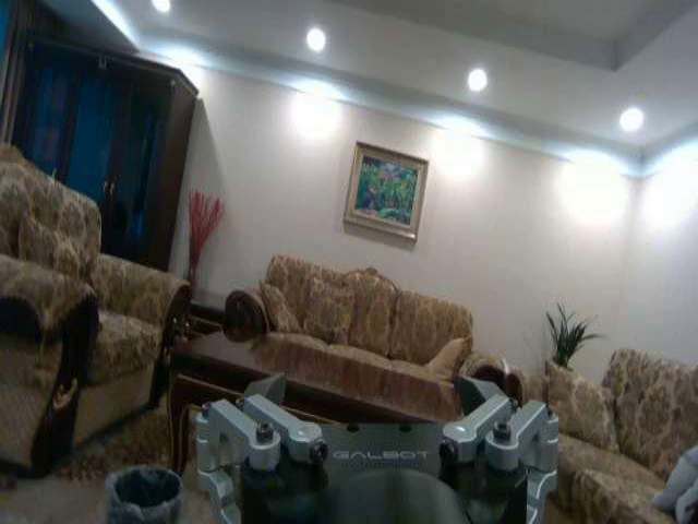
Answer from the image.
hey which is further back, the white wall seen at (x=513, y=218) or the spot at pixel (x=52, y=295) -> the white wall seen at (x=513, y=218)
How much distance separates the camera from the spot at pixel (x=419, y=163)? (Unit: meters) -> 3.723 m
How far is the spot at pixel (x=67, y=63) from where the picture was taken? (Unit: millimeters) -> 3475 mm
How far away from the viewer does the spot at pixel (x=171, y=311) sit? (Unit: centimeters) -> 235.1 cm
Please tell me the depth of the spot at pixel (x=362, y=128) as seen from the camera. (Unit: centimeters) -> 376.8 cm
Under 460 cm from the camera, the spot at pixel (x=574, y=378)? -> yes
